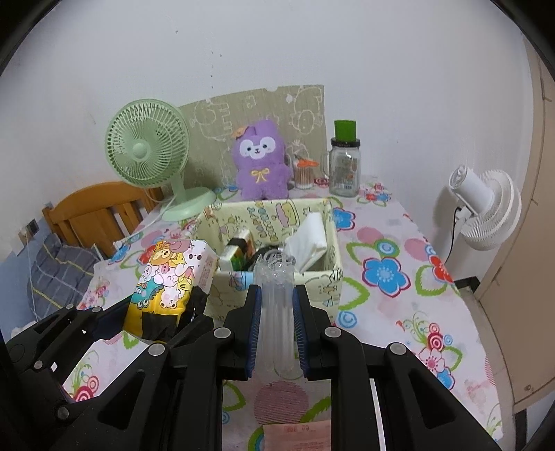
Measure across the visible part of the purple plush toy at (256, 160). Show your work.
Real span ≈ 12.3 cm
Opposite edges: (235, 164), (284, 157)
Span in the image = √((284 - 235)² + (164 - 157)²) = 49 px
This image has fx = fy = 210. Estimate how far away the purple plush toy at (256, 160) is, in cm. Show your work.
Depth = focal length · real span / span in the image = 210 · 12.3 / 49 = 52.7 cm
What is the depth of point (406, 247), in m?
0.334
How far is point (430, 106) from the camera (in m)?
0.433
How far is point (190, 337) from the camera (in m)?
0.099
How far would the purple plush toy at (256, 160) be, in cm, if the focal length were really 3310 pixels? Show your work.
Depth = focal length · real span / span in the image = 3310 · 12.3 / 49 = 830.9 cm
